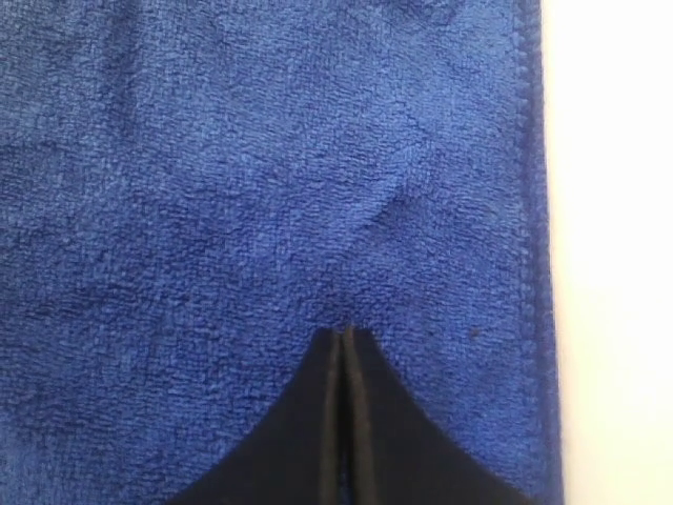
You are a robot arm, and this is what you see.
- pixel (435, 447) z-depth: 72 mm.
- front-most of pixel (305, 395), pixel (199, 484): Pixel (199, 484).
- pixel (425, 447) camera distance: 72 mm.
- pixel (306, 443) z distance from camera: 73 mm.
